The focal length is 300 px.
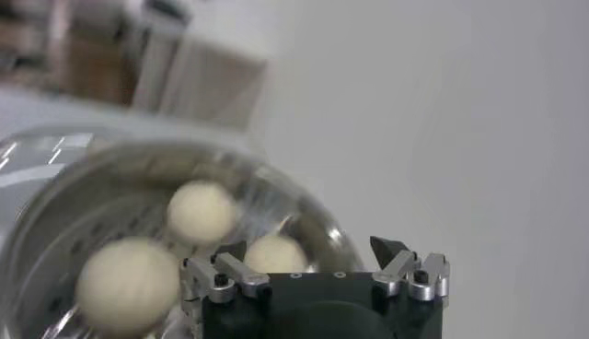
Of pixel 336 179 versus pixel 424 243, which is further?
pixel 336 179

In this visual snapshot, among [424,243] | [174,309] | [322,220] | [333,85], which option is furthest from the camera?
[333,85]

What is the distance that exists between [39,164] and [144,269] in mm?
412

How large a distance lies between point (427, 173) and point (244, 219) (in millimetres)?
303

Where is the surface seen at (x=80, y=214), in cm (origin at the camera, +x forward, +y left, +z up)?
(28.8, 20.8, -3.7)

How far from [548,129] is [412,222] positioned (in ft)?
0.735

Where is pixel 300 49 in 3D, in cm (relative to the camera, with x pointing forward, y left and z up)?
(75.7, -0.9, 31.4)

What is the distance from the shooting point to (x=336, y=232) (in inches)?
13.66

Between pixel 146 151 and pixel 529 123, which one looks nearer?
pixel 146 151

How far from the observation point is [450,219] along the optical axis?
46.0cm

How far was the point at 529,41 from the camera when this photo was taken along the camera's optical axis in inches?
15.65

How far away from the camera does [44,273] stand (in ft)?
0.792

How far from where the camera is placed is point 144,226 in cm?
32.5

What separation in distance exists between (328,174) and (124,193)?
41.9 cm

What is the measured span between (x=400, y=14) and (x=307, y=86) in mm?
257

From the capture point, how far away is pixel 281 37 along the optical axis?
0.824 m

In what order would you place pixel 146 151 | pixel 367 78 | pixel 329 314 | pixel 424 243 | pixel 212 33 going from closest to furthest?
pixel 329 314
pixel 146 151
pixel 424 243
pixel 367 78
pixel 212 33

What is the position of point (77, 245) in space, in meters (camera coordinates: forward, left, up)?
(0.273, 0.199, -0.064)

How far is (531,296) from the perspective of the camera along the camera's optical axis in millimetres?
376

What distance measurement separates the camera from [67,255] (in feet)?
0.860

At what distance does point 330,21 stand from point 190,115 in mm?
859

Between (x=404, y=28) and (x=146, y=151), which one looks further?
(x=404, y=28)

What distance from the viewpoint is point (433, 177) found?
0.486 metres
